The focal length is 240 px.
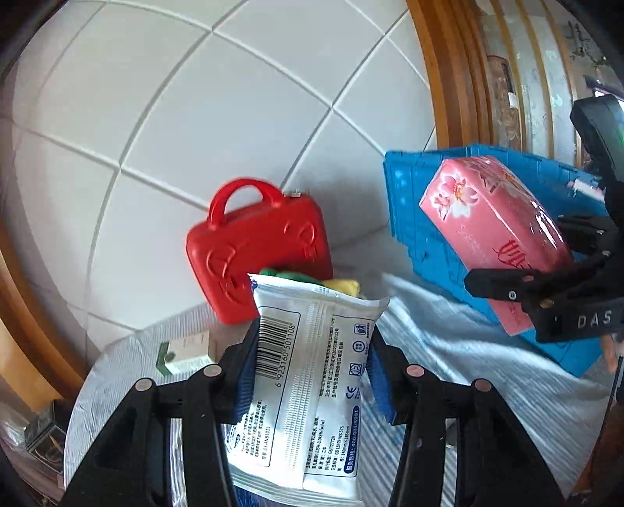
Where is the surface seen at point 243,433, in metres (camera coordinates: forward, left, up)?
(0.074, 0.026, -0.066)

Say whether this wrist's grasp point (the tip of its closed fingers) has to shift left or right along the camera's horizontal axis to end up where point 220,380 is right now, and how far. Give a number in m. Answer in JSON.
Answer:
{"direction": "left", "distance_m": 0.030}

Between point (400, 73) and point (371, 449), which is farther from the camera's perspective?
point (400, 73)

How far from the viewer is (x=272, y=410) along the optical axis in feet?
0.256

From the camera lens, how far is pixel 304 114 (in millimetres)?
548

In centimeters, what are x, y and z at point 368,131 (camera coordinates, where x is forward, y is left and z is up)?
(65.3, -17.9, 41.5)

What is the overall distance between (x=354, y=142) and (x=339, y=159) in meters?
0.079

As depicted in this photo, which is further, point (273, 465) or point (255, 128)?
point (255, 128)

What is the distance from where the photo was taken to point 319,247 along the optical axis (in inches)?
19.15

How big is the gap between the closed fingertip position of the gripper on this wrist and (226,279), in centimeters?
33.8

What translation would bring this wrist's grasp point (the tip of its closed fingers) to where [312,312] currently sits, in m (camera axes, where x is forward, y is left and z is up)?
(-0.031, -0.001, 0.015)

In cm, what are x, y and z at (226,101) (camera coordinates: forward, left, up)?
(44.8, 20.0, 38.6)

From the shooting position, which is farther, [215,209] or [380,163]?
[380,163]

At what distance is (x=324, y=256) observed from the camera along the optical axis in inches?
19.62

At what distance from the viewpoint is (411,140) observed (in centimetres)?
74.2

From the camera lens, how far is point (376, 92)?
1.995 feet

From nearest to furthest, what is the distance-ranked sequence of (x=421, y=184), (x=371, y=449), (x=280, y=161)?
(x=371, y=449), (x=421, y=184), (x=280, y=161)

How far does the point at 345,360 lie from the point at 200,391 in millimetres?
57

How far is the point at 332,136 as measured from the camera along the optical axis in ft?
2.000

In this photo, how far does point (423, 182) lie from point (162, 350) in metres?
0.619

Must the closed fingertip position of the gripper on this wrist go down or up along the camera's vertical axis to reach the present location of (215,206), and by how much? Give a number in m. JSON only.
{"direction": "up", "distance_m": 0.140}

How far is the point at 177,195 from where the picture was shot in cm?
48.6

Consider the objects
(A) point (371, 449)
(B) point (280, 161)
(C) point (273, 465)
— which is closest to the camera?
(C) point (273, 465)

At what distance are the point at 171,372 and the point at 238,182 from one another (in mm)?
399

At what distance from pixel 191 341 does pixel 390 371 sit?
0.473 metres

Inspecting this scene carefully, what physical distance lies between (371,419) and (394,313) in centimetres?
22.5

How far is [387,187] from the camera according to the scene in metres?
0.479
